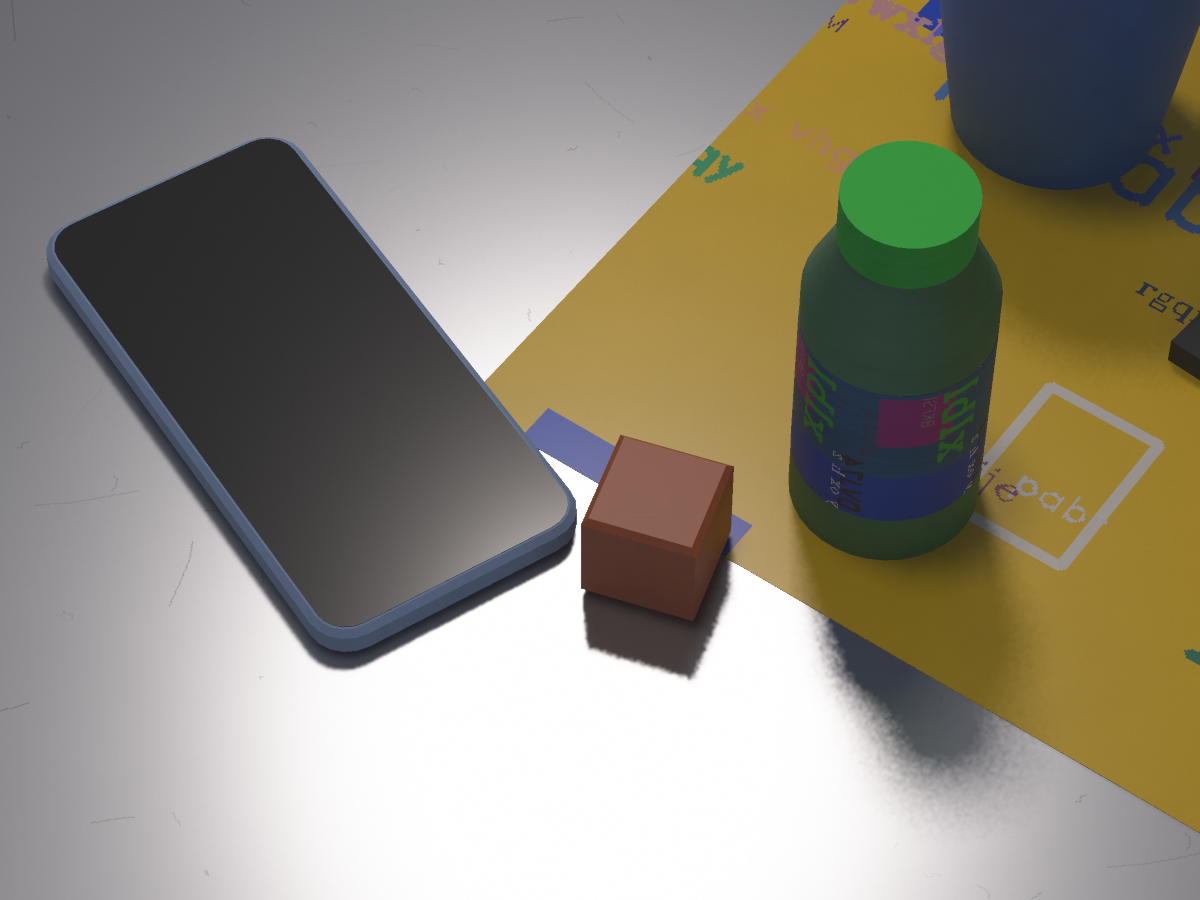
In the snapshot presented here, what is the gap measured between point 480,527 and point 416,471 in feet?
0.071

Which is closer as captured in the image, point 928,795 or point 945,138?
point 928,795

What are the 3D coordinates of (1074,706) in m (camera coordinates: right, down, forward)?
(0.104, 0.056, 0.891)

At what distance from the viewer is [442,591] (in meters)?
0.901

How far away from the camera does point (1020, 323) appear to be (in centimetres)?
95.7

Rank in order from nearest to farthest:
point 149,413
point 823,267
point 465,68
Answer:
point 823,267
point 149,413
point 465,68

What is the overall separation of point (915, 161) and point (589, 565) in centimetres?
11.9

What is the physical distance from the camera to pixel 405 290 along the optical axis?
95.2 cm

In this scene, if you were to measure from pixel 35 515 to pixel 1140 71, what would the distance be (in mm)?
275

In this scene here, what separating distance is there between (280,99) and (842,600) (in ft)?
0.661

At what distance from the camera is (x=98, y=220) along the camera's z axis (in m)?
0.965

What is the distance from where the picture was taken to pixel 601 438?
936mm

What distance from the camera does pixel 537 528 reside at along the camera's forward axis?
2.986ft

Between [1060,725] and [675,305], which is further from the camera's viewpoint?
[675,305]

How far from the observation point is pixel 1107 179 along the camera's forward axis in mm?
983

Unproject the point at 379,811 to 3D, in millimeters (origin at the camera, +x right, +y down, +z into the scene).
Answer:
(-47, 78, 874)

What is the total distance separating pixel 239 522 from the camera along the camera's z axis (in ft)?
2.994
